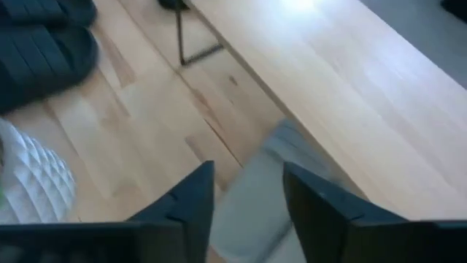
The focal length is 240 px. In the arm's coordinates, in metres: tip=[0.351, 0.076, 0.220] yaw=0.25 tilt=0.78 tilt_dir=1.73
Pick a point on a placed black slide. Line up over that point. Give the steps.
Placed black slide: at (47, 55)
Where the gripper would land: (227, 211)
Error right in the image ≈ -0.262 m
Error up in the image ≈ 0.205 m
Image right, in the arm's axes = (cos(yaw), sin(yaw)) = (cos(0.25), sin(0.25)) = (0.969, 0.247)
Image up, in the arm's axes = (-sin(yaw), cos(yaw)) = (-0.247, 0.969)
Move = error right * image right + error up * image up = -0.262 * (0.969, 0.247) + 0.205 * (-0.247, 0.969) = (-0.305, 0.134) m
New position = tip + move = (0.351, 0.076) + (-0.305, 0.134) = (0.046, 0.210) m
Length of the move = sqrt((-0.305)^2 + 0.134^2) = 0.333 m
Lined up already (within 0.02 m)? 0.333 >= 0.02, so no
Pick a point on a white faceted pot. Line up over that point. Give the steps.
White faceted pot: at (38, 186)
Where the gripper would land: (227, 211)
Error right in the image ≈ -0.194 m
Error up in the image ≈ 0.016 m
Image right, in the arm's axes = (cos(yaw), sin(yaw)) = (cos(0.25), sin(0.25)) = (0.969, 0.247)
Image up, in the arm's axes = (-sin(yaw), cos(yaw)) = (-0.247, 0.969)
Move = error right * image right + error up * image up = -0.194 * (0.969, 0.247) + 0.016 * (-0.247, 0.969) = (-0.192, -0.032) m
New position = tip + move = (0.351, 0.076) + (-0.192, -0.032) = (0.159, 0.044) m
Length of the move = sqrt((-0.192)^2 + (-0.032)^2) = 0.195 m
Lined up already (within 0.02 m)? 0.195 >= 0.02, so no
